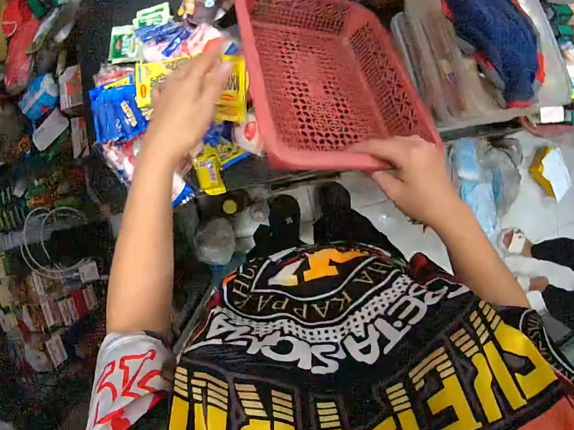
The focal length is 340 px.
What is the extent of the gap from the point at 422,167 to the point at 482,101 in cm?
11.4

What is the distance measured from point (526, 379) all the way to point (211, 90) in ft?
1.143

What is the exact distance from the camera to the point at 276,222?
46.66 inches

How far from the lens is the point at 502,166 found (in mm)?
992

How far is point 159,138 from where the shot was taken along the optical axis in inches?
11.47

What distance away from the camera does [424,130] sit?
0.369m

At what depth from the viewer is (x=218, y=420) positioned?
0.538 feet

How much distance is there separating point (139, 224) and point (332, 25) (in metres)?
0.397

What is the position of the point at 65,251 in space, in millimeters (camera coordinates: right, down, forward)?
(-474, 89, 616)

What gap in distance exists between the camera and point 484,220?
1.003 m

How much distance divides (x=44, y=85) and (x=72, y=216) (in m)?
0.281

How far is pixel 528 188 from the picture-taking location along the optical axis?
127.3cm

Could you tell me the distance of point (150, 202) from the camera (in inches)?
11.34

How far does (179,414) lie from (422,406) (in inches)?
5.71

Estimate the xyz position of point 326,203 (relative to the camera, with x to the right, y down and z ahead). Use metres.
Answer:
(0.142, -0.042, 1.218)

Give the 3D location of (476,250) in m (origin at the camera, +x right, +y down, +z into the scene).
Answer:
(0.182, 0.037, 0.288)

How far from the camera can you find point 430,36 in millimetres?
345
